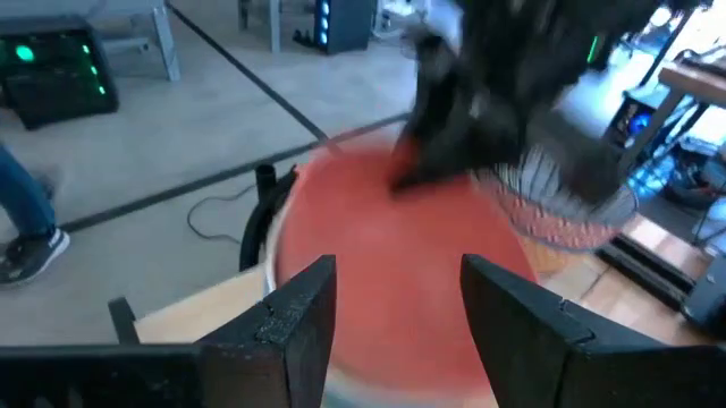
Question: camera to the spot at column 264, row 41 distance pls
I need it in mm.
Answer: approx. 3327 mm

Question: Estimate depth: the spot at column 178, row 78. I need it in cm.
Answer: approx. 260.4 cm

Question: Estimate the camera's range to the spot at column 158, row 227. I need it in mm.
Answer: approx. 1549 mm

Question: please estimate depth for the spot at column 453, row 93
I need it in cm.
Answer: approx. 23.4 cm

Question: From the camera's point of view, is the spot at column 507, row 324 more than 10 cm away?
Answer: nope

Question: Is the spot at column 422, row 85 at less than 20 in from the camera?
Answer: yep

